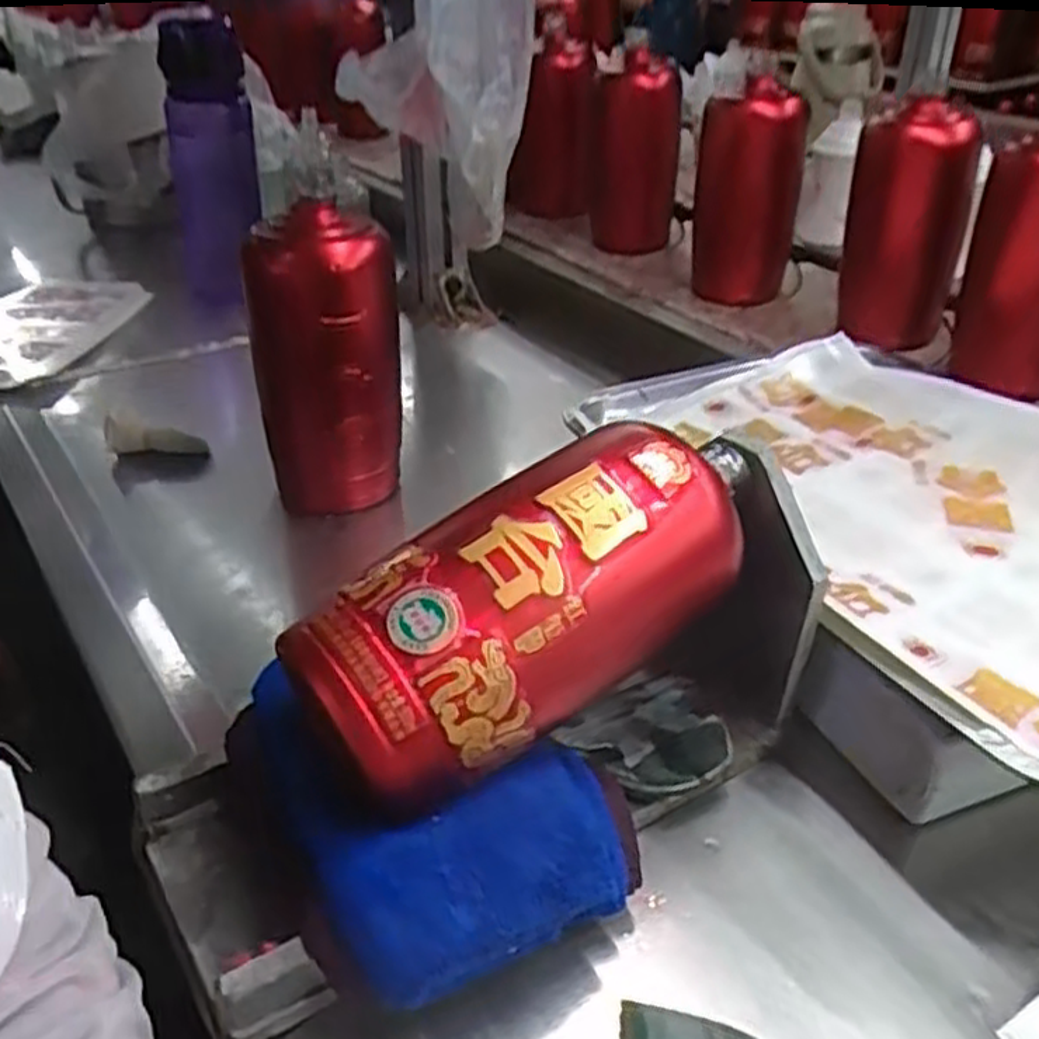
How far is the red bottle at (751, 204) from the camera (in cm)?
80.8
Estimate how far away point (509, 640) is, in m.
0.305
